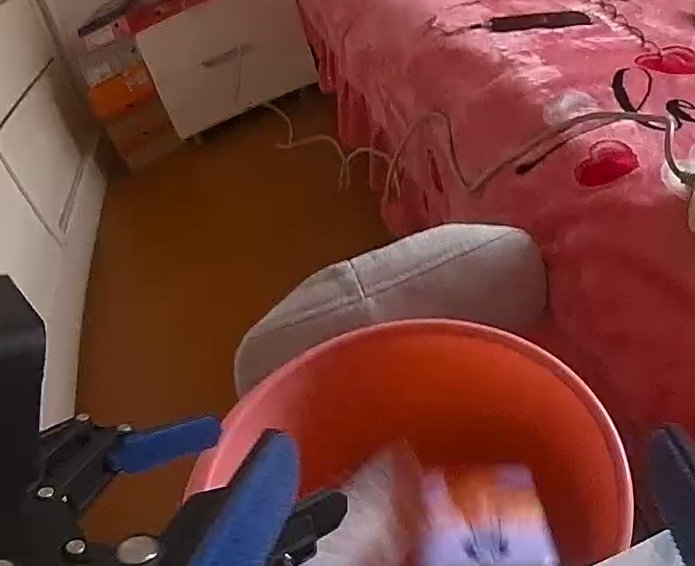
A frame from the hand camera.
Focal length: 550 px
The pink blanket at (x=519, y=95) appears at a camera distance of 51.8 centimeters.
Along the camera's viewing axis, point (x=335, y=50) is 110.5 centimeters out.
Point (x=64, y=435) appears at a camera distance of 22.0 centimeters.
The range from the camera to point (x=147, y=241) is 145.7 centimeters.
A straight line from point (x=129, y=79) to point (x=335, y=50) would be 85.3 centimeters long.
